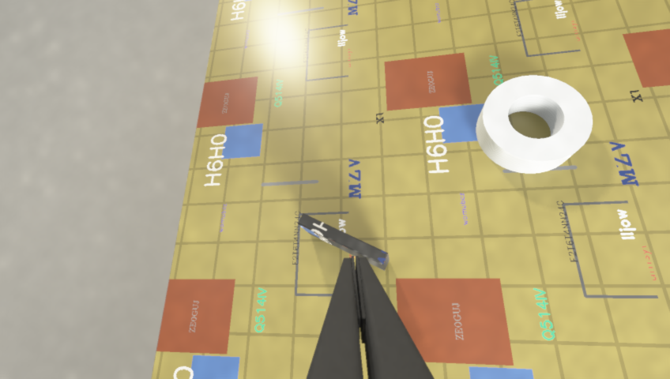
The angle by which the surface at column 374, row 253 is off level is 1 deg.
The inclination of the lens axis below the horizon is 68 deg.
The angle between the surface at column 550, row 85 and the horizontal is 0 deg.
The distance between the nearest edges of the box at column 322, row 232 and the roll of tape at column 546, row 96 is 9.7 centimetres.
